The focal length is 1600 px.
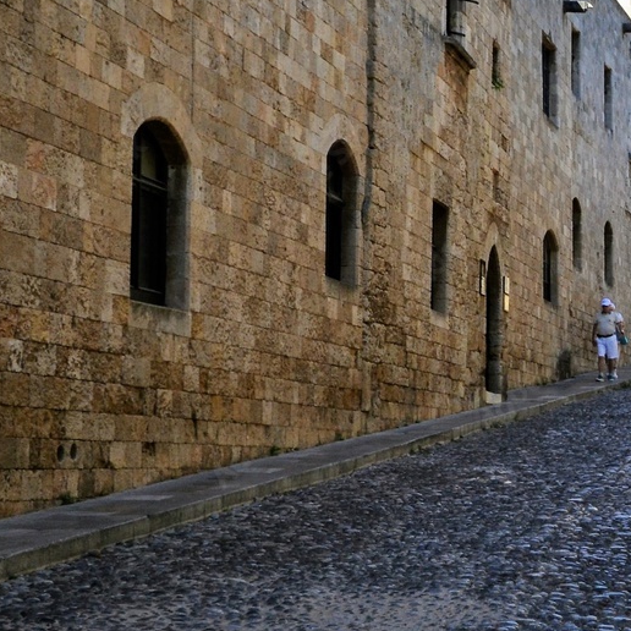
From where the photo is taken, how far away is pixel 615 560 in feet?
26.1

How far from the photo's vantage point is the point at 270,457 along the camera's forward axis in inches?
498

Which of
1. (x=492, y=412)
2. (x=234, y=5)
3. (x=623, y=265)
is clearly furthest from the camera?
(x=623, y=265)

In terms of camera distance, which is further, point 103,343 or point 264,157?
point 264,157

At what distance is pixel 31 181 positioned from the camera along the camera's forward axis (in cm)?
953

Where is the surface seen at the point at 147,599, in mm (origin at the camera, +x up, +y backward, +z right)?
(-1238, -7103, -732)

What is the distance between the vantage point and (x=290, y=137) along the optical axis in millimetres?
13702

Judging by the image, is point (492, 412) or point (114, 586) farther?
point (492, 412)

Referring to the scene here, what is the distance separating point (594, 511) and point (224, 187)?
4.16m

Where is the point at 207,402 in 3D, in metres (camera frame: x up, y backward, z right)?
(-0.64, -11.91, -0.80)

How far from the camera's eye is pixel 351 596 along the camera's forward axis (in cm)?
715

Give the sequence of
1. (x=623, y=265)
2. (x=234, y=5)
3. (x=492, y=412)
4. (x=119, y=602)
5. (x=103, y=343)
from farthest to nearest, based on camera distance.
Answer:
(x=623, y=265) > (x=492, y=412) > (x=234, y=5) > (x=103, y=343) > (x=119, y=602)

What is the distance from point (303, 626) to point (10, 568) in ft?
5.86

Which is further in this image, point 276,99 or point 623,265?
point 623,265

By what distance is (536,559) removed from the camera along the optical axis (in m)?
7.99

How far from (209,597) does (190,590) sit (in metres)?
0.22

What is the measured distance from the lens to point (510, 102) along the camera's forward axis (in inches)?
872

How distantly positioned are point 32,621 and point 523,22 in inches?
710

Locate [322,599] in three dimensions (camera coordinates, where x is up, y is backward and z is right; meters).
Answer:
(-1.24, -7.07, 0.03)

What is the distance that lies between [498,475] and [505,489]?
95cm

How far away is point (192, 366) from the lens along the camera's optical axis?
460 inches

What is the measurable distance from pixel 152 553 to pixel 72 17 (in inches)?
141

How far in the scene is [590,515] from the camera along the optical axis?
950 centimetres
